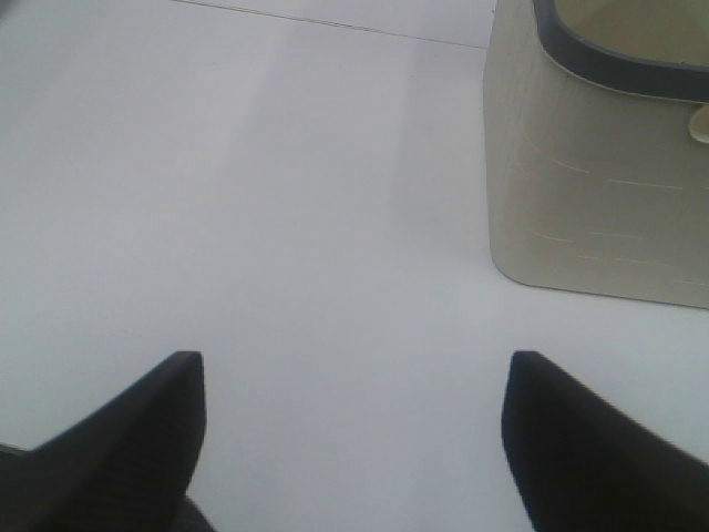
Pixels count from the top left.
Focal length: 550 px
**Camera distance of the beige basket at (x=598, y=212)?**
about 36.4 centimetres

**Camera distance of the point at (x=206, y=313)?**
about 41.4 centimetres

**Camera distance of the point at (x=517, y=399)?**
about 11.2 centimetres

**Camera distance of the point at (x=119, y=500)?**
about 7.9 centimetres

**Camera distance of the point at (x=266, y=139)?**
about 55.0 centimetres

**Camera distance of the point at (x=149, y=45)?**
about 65.1 centimetres

